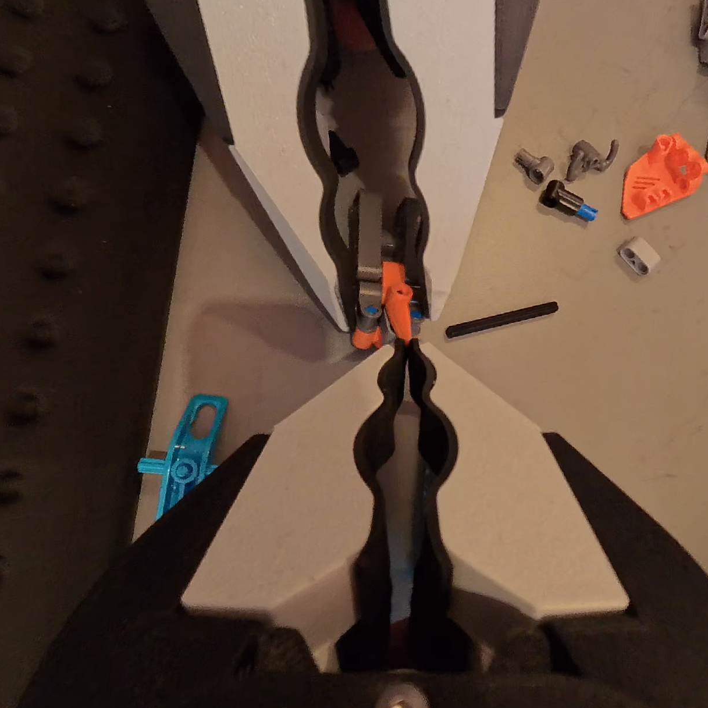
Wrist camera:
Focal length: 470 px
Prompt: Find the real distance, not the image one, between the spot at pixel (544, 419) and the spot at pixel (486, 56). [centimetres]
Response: Approx. 12.0 cm.

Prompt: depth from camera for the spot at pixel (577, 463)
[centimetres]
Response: Approx. 8.2 cm.

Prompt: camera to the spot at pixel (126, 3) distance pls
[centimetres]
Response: Approx. 17.9 cm.

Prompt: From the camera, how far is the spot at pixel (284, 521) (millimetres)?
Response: Approx. 75 mm.

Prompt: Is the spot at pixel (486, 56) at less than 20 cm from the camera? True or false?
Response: True.

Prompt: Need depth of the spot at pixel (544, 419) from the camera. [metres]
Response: Approx. 0.172 m.

